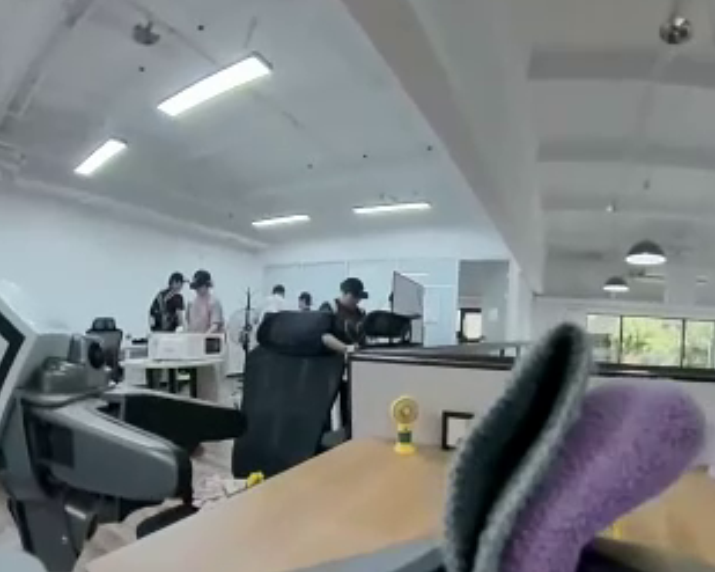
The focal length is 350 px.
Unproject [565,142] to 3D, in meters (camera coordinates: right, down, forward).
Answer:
(2.329, -1.871, 3.659)

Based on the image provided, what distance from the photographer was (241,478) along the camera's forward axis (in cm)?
130.9

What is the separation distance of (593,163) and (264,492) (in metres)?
4.795

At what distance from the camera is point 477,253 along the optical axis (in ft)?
17.577

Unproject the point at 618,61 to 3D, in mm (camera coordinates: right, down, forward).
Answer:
(2101, -2234, 2404)

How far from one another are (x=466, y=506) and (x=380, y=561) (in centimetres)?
3.0

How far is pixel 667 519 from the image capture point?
0.349m

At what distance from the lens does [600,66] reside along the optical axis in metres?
2.546

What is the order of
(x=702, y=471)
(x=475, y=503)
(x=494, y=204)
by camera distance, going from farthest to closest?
(x=494, y=204), (x=702, y=471), (x=475, y=503)

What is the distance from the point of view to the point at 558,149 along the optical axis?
12.570ft

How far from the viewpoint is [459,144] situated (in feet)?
6.398

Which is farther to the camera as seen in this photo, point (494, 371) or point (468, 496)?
point (494, 371)

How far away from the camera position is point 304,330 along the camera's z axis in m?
1.346

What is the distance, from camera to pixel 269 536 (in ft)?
1.662

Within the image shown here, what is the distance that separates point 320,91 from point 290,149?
52.19 inches

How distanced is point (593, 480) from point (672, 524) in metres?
0.645

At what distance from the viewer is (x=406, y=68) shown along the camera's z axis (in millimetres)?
1425

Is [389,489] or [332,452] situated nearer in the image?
[389,489]

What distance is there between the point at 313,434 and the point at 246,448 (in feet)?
1.115

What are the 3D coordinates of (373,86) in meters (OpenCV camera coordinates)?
(0.046, -2.052, 3.618)

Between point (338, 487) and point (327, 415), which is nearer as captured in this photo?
point (338, 487)

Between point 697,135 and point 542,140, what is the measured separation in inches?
72.71

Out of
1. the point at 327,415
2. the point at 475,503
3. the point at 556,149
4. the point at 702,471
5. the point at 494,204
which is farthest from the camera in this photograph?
the point at 556,149
